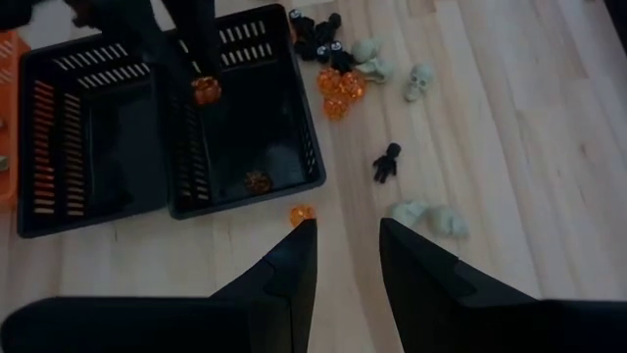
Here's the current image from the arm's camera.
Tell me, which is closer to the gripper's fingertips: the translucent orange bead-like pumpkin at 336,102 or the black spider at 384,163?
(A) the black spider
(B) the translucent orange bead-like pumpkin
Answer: (A)
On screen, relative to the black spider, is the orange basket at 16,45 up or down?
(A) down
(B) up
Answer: (B)
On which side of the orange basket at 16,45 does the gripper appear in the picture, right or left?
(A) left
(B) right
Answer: (B)
